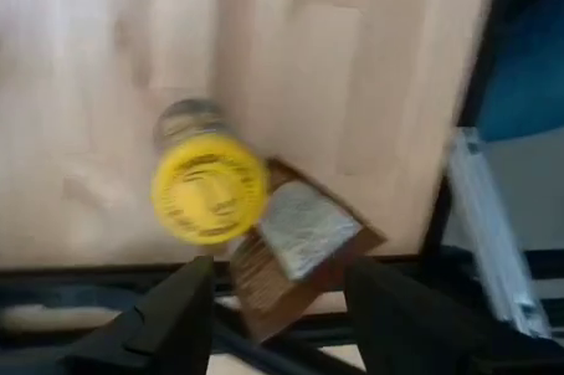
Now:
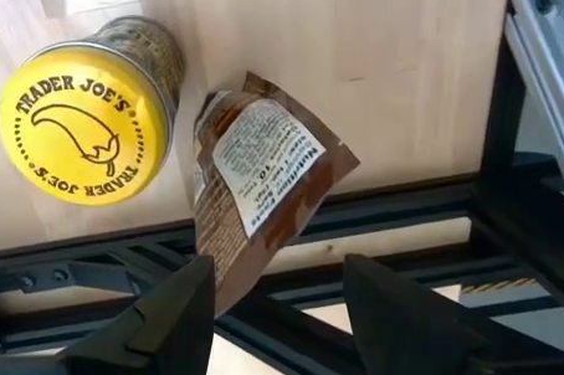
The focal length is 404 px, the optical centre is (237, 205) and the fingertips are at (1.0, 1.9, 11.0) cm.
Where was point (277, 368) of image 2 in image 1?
out of view
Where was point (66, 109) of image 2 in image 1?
[210, 176]
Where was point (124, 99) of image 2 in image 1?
[248, 176]
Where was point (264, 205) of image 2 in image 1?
[308, 259]
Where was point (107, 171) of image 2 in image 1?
[219, 221]
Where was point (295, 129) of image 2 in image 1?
[332, 209]
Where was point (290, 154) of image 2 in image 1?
[330, 226]
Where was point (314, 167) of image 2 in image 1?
[355, 238]
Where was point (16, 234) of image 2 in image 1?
[43, 255]
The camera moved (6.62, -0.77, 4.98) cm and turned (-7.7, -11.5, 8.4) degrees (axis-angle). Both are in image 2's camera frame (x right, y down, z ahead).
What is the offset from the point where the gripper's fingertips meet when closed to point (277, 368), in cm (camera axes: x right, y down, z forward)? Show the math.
In image 1: out of view, so can't triangulate
Estimated depth ~ 16.2 cm
Right of the camera = (x - centre x) * depth / focal length = (277 - 237) * 16.2 / 404 = 1.6 cm
Down from the camera = (y - centre y) * depth / focal length = (368 - 205) * 16.2 / 404 = 6.5 cm
From the fingertips = (right, down, depth) - fingertips = (1.6, 6.5, 16.2) - (1.0, 1.9, 11.0) = (0.6, 4.6, 5.2) cm
Would the fingertips close on that exact spot? no
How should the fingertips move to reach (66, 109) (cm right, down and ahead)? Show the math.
In image 1: (210, 176)
Lens distortion: small
With the camera's turn undone = (210, 176) rotated by (7.7, 11.5, -8.4) degrees = (283, 119)
Shift in x = 283 - 66 = 217 px
Pixels from centre = 283 - 237 = 46 px
Depth = (focal length * move right - pixels from centre * move ahead) / shift = (404 * 6.62 - 46 * 4.98) / 217 = (2674.48 - 229.08) / 217 = 2445.4 / 217 = 11.3 cm
Right of the camera = (x - centre x) * depth / focal length = (66 - 237) * 11.3 / 404 = -4.8 cm
Down from the camera = (y - centre y) * depth / focal length = (109 - 205) * 11.3 / 404 = -2.7 cm
From the fingertips = (right, down, depth) - fingertips = (-4.8, -2.7, 11.3) - (1.0, 1.9, 11.0) = (-5.8, -4.6, 0.3) cm
Would the fingertips close on that exact spot? no
